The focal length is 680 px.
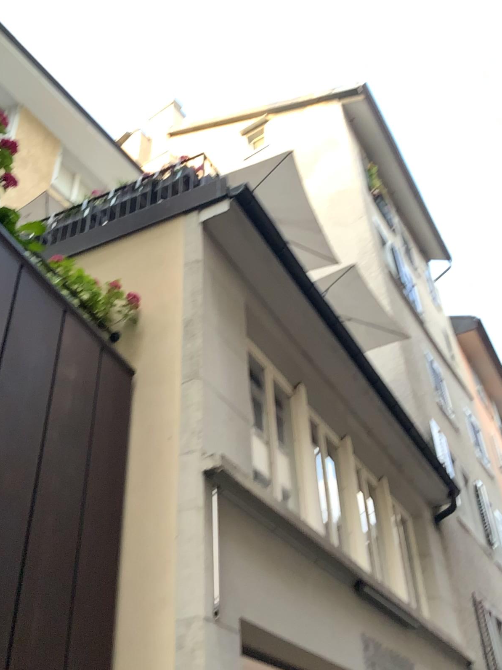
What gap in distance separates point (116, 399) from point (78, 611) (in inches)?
54.0

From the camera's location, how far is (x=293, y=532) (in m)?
4.91

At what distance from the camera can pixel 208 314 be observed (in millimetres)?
4859

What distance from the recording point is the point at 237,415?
485 cm

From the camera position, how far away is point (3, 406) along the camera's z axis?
3.25 m

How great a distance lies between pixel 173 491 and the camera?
13.1ft

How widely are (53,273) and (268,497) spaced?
212cm

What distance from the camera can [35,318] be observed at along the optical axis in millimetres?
3699

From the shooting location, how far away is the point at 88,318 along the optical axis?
4.65 m

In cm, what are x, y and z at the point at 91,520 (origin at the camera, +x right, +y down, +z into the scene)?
(-89, 103, 376)

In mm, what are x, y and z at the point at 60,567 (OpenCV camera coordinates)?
(-958, 1165, 3390)

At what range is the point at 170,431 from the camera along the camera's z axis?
426 centimetres

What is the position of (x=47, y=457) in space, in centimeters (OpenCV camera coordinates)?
(-106, 63, 350)

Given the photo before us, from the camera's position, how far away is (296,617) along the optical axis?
4.60m

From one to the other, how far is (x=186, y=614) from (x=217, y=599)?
269 millimetres
